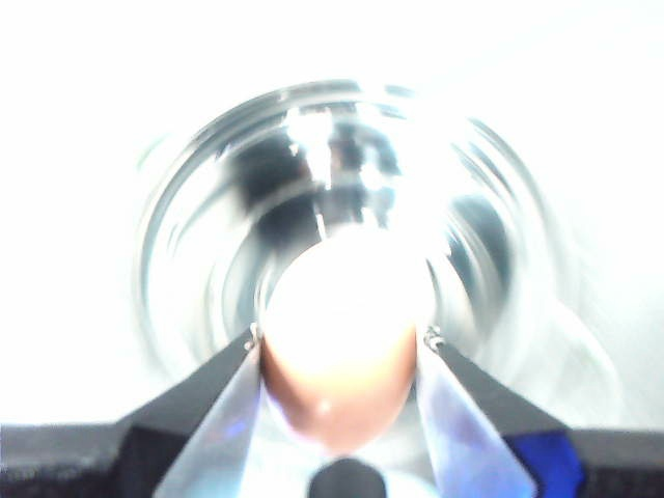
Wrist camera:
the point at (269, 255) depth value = 36.0 cm
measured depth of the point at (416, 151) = 33.5 cm
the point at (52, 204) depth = 43.6 cm
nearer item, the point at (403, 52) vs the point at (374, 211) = the point at (374, 211)
